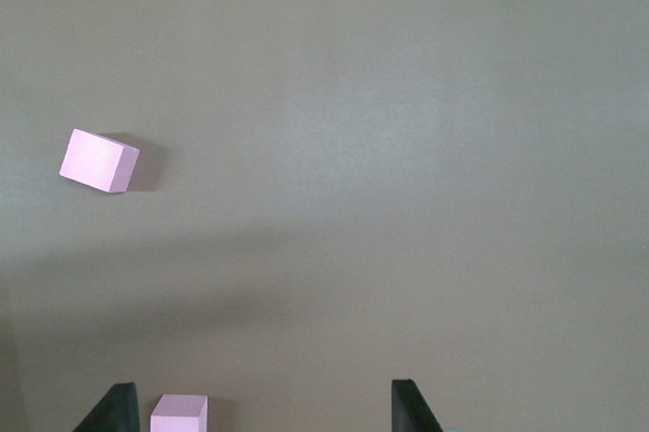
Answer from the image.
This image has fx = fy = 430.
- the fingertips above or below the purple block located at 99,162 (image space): Below.
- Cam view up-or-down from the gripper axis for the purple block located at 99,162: Up.
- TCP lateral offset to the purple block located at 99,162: Left 21.7 cm.
